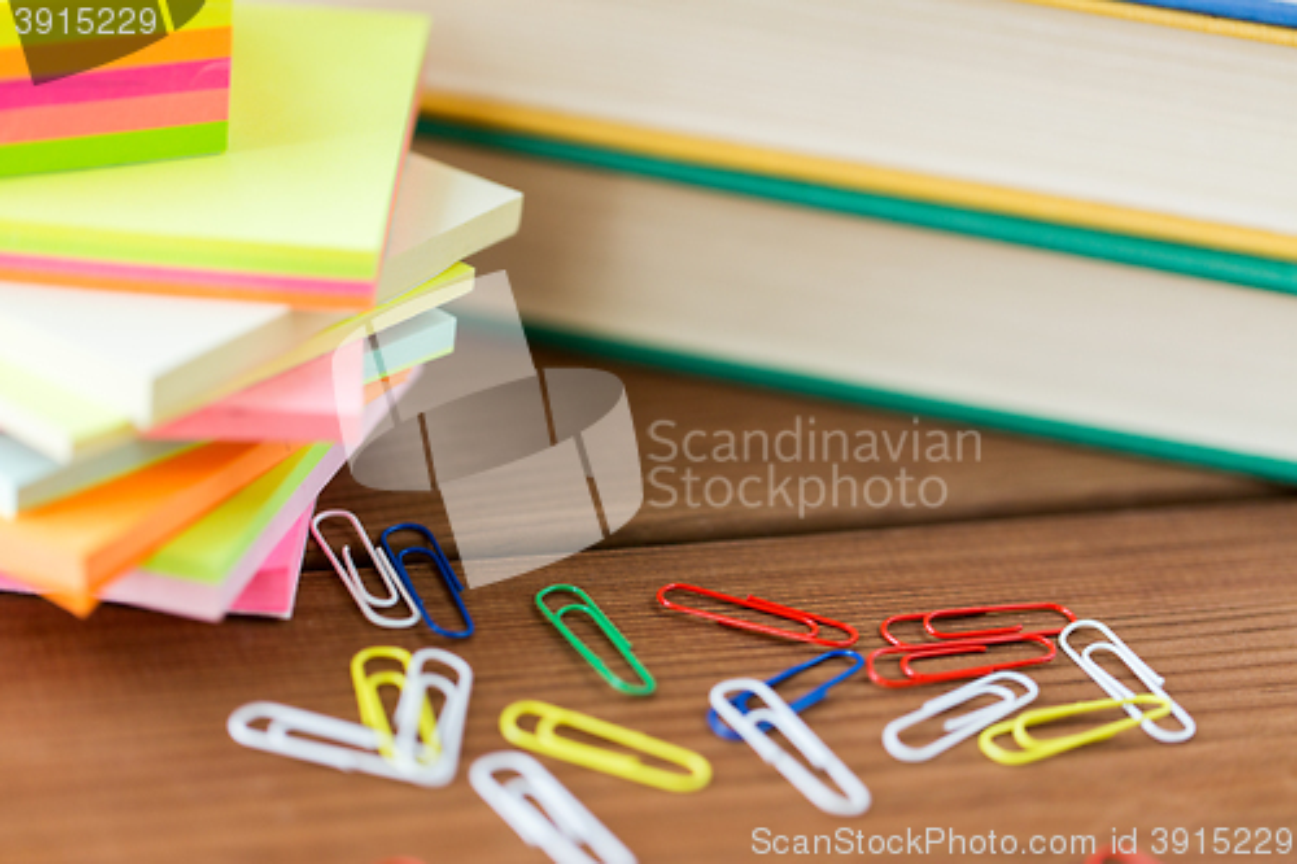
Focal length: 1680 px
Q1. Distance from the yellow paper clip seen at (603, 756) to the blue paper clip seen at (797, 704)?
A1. 27 mm

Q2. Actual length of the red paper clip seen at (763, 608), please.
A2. 28 mm

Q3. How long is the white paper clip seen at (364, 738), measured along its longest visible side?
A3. 27 mm

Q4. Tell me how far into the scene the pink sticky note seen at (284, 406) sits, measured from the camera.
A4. 203 mm

